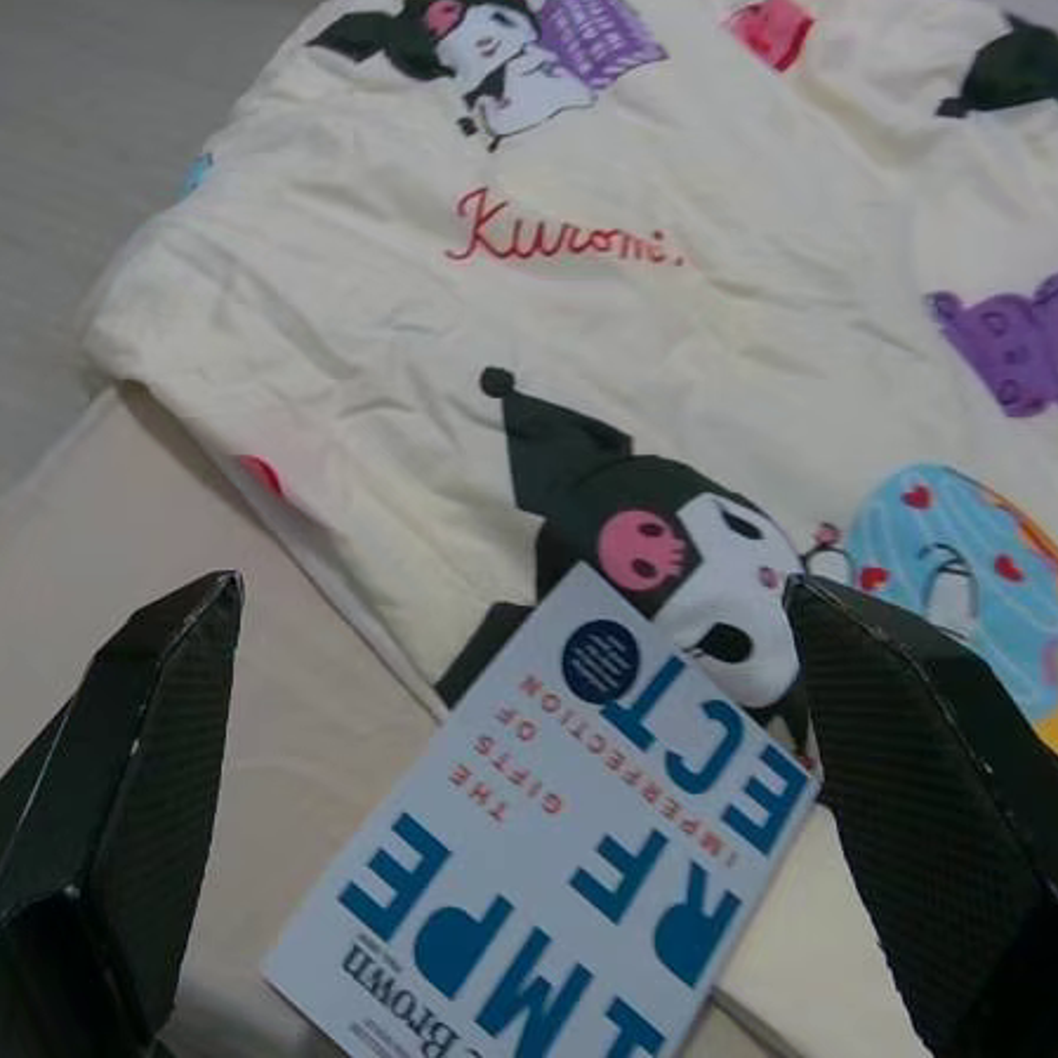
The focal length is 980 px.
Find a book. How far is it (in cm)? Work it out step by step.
Pixel: (547, 894)
Edges: (414, 767), (704, 997)
Apparent size = √((704 − 414)² + (997 − 767)²) = 370 px
Physical size ≈ 13.1 cm
Depth = focal length × physical size ÷ apparent size = 980 × 13.1 ÷ 370 = 34.7 cm
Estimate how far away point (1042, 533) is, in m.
0.435
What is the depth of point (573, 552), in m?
0.433
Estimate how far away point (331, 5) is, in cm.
72.4
